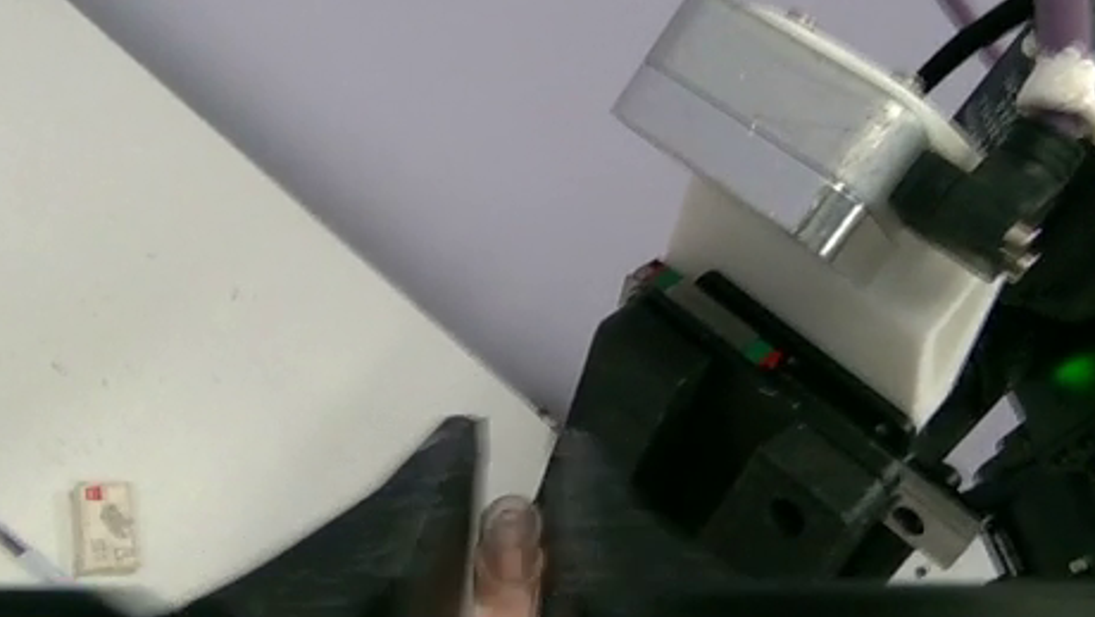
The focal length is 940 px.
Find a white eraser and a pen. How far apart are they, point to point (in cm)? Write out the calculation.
White eraser: pixel (103, 506), depth ≈ 54.6 cm
Pen: pixel (22, 553), depth ≈ 51.7 cm
Offset across the image ≈ 3.8 cm
Depth offset = 54.6 - 51.7 = 2.9 cm
Distance = √(offset across the image² + depth offset²) = √(3.8² + 2.9²) = 4.8 cm
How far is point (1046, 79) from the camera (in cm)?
12.4
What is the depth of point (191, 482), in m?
0.604
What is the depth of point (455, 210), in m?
0.807
